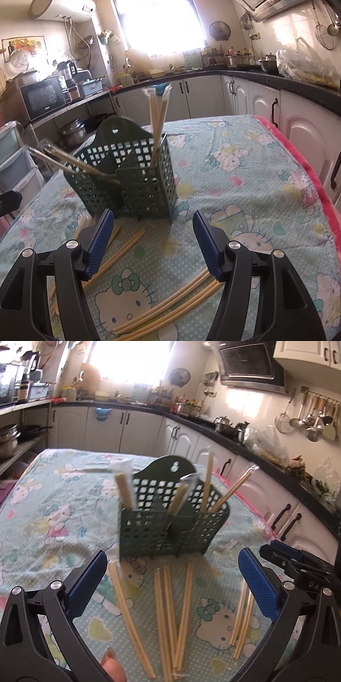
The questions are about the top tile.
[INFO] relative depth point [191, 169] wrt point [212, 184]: 2.2 in
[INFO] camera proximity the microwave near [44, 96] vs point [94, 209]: point [94, 209]
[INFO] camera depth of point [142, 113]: 70.8 in
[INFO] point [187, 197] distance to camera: 11.6 in
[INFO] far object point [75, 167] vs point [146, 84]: point [146, 84]
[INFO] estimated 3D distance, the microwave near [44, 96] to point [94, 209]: 42.4 in
